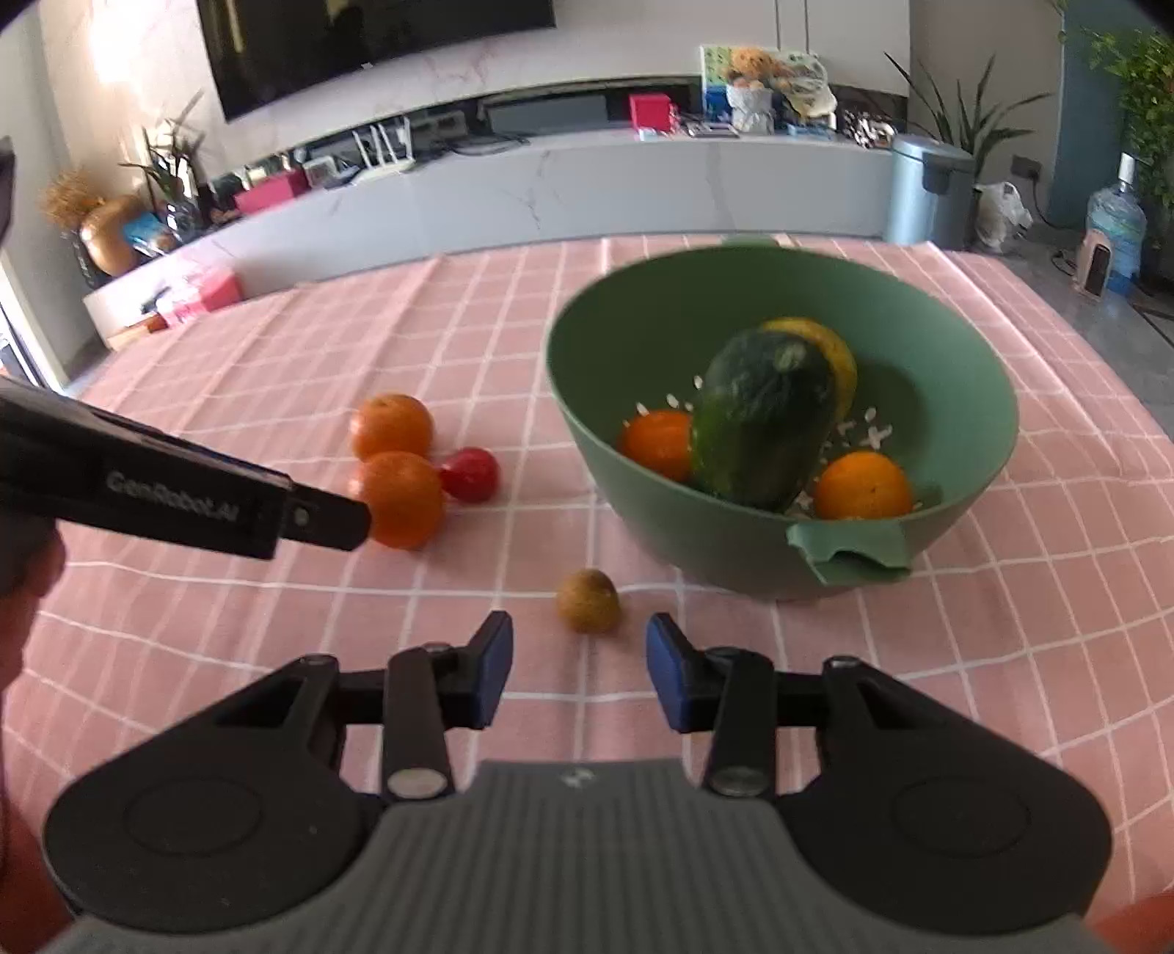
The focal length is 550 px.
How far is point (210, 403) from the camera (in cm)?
38.2
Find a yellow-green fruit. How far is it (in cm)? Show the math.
Pixel: (588, 601)
Edge pixels: (588, 569), (588, 632)
Size in pixels = 632 - 569 = 63 px
True size ≈ 2.4 cm
Distance = focal length · true size / size in pixels = 550 · 2.4 / 63 = 21.0 cm
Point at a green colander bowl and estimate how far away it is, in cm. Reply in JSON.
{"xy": [633, 339], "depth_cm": 26.6}
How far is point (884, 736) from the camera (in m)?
0.062
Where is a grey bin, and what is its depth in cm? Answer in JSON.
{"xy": [931, 173], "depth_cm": 98.9}
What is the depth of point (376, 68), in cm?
130.5
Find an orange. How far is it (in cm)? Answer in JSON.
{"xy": [389, 422], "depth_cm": 26.6}
